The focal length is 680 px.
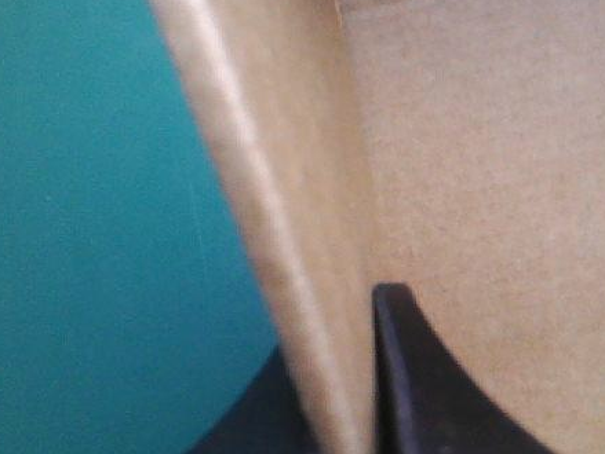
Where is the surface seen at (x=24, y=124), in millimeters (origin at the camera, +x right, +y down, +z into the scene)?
(-149, -56, 376)

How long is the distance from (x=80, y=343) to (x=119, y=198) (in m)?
0.075

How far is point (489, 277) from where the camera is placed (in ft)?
0.580

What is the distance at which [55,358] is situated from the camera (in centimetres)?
36.4

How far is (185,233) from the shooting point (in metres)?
0.358

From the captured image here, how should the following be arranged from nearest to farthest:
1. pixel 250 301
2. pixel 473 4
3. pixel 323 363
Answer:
pixel 323 363 → pixel 473 4 → pixel 250 301

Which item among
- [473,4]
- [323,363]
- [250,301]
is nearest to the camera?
[323,363]

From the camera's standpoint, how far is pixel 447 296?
17.8 cm

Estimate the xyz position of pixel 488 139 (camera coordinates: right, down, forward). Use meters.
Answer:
(0.046, -0.022, 0.167)

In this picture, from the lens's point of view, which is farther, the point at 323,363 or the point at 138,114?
the point at 138,114

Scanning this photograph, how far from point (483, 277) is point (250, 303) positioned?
0.190 m

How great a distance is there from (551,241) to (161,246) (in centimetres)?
23.1

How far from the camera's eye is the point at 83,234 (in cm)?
36.7

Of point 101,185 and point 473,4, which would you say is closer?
point 473,4

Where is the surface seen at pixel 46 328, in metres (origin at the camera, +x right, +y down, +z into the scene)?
(-0.129, 0.050, 0.366)

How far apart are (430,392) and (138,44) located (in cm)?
32.7

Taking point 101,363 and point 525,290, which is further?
point 101,363

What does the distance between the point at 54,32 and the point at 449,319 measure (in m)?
0.295

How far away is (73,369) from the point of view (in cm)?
36.2

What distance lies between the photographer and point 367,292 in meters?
0.111

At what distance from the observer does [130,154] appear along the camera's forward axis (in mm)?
366

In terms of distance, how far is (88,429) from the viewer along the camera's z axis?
0.359 metres
